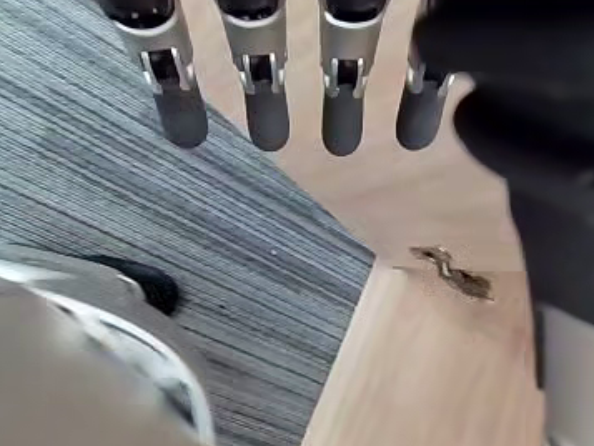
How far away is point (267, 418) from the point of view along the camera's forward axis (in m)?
0.638

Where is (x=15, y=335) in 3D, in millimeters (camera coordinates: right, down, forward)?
(-78, 31, 147)

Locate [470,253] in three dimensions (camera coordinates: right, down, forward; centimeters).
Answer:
(17.2, 3.0, 49.1)

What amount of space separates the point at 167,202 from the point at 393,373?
13.79 inches

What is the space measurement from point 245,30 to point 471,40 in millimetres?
93

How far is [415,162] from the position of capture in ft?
1.360

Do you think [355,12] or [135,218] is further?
[135,218]

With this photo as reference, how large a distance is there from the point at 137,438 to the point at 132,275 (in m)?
0.451

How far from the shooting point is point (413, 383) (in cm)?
64.3

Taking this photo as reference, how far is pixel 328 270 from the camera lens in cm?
68.4

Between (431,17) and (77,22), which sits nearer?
(431,17)

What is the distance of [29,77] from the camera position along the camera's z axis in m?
0.563

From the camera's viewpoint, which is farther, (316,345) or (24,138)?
(316,345)

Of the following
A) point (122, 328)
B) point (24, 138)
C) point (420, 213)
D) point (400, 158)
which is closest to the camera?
point (122, 328)

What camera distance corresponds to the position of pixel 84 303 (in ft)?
0.599

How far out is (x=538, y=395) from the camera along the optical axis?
0.719m

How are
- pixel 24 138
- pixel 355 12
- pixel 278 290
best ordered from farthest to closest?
1. pixel 278 290
2. pixel 24 138
3. pixel 355 12

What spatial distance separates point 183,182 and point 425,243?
0.292m

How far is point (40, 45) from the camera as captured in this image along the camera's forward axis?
56.9 cm

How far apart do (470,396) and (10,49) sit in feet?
2.255

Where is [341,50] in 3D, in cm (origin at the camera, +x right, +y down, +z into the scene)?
(1.3, -4.8, 14.2)

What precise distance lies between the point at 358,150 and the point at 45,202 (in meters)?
0.341

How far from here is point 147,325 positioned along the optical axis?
202mm
